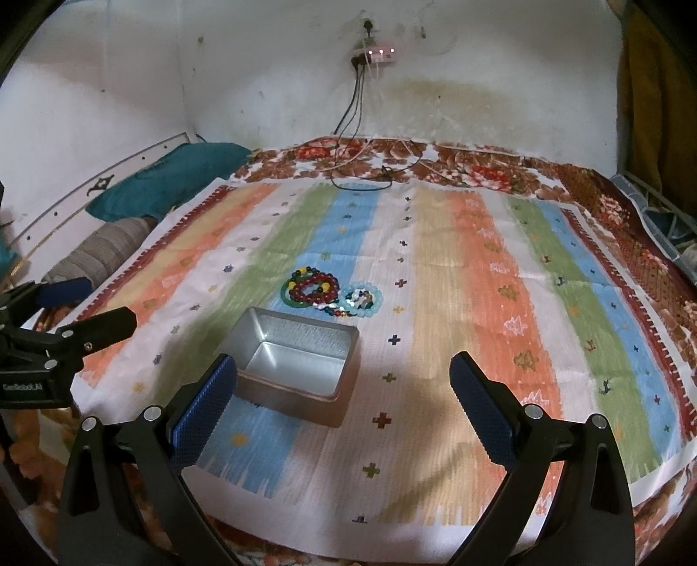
Prompt: need distance the surface at column 337, row 226 to the surface at column 348, row 96
Reply in plain English.
Response: Measured in 3D, the distance from the surface at column 337, row 226 to the surface at column 348, row 96 is 0.691 m.

Prompt: So which is further, the surface at column 575, row 312 or the surface at column 348, row 96? Reply in plain English.
Response: Comparing the surface at column 348, row 96 and the surface at column 575, row 312, the more distant object is the surface at column 348, row 96.

Prompt: Work out whether the surface at column 374, row 403 or the surface at column 338, row 224 is the more distant one. Reply in plain English.
Response: Between the surface at column 374, row 403 and the surface at column 338, row 224, the one lying at greater depth is the surface at column 338, row 224.

Prompt: Give me the range from the camera to the surface at column 337, row 226. Reply in plain English.
Response: From where the picture was taken, the surface at column 337, row 226 is about 0.596 m away.

Prompt: Depth estimate for the surface at column 309, row 150, please. Reply in plain English.
Response: Relative to the camera, the surface at column 309, row 150 sits at a depth of 1.015 m.

